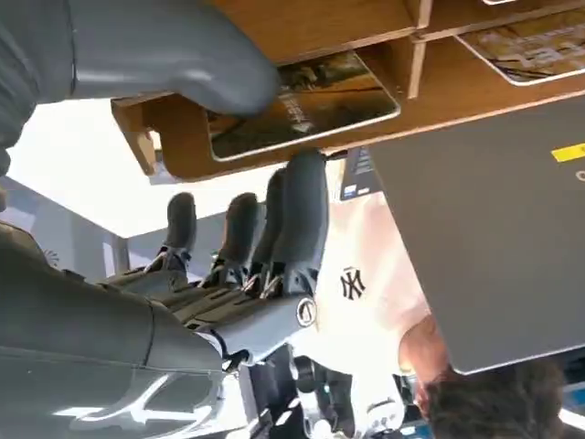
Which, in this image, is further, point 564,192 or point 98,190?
point 98,190

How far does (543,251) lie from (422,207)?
94 millimetres

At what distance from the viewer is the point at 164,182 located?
41.9 centimetres

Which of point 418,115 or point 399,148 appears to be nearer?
point 418,115

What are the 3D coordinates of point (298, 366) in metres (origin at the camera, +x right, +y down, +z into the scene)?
(0.025, 0.668, 1.795)

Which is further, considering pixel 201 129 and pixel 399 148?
pixel 399 148

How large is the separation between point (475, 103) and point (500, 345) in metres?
0.190

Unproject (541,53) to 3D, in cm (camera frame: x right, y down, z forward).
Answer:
(8.0, -5.4, 13.0)

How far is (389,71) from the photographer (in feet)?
0.544

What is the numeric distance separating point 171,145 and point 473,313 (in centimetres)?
24.3

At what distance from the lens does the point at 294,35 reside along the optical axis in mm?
137

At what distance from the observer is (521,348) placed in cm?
27.4

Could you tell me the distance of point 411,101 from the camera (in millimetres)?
163

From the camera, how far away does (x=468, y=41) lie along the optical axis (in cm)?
14.0

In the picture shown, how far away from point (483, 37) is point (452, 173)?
22.2 cm

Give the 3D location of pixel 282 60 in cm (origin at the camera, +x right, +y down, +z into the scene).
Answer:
(-0.3, -5.4, 13.5)

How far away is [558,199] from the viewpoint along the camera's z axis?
1.072 ft

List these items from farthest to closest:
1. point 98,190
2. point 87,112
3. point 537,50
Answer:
point 98,190 > point 87,112 > point 537,50

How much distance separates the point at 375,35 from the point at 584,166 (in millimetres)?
297

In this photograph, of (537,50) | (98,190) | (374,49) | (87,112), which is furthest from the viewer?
(98,190)

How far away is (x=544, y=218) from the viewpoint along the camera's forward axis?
32.0 centimetres

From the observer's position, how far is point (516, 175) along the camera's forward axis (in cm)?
34.2

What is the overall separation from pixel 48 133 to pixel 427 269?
0.317 m
